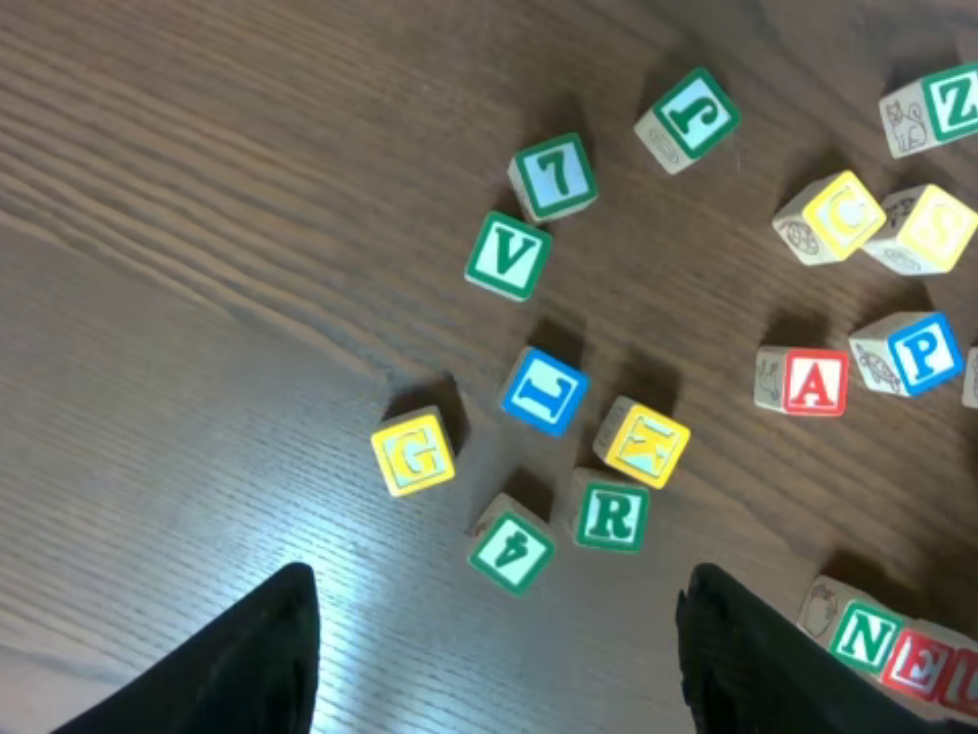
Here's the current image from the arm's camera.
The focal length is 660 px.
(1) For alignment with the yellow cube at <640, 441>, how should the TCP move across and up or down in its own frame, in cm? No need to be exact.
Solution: Right by 7 centimeters; down by 9 centimeters
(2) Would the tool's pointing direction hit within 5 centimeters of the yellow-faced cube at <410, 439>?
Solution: No
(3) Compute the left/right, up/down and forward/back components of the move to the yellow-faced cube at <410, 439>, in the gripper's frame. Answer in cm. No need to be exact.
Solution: Left by 4 centimeters; down by 8 centimeters; forward by 18 centimeters
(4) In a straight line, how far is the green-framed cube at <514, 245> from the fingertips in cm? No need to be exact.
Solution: 21 centimeters
